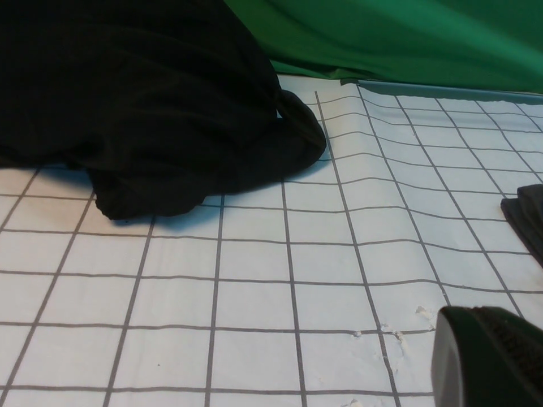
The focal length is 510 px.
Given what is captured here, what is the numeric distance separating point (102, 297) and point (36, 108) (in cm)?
15.8

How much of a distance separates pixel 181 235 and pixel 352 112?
0.809 feet

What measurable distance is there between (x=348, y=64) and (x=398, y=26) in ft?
0.223

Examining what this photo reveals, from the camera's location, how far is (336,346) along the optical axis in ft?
0.915

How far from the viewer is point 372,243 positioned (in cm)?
35.6

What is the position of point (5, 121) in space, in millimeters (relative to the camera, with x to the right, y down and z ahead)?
(-190, -59, 373)

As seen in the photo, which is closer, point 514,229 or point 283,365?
point 283,365

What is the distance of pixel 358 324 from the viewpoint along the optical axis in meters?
0.294

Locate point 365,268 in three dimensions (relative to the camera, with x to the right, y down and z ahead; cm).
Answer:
(6.2, 4.3, 33.4)

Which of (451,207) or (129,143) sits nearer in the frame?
(129,143)

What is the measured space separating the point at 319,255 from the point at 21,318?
0.179 metres

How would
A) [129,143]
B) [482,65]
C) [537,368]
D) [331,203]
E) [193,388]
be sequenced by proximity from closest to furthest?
[537,368]
[193,388]
[129,143]
[331,203]
[482,65]

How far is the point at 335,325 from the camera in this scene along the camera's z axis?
0.291 m

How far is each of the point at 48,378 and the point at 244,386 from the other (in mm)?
93

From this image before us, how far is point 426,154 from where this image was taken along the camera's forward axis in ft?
1.575

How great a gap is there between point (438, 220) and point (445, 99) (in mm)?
253

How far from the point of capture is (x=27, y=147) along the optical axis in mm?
361

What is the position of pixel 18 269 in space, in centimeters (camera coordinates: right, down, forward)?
(-14.8, 3.9, 30.4)

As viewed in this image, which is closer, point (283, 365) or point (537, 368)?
point (537, 368)

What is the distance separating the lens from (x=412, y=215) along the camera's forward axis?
39.1 centimetres

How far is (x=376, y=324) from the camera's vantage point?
0.968ft

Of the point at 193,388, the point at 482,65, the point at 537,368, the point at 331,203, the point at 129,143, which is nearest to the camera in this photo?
the point at 537,368

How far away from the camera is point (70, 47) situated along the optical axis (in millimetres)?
370
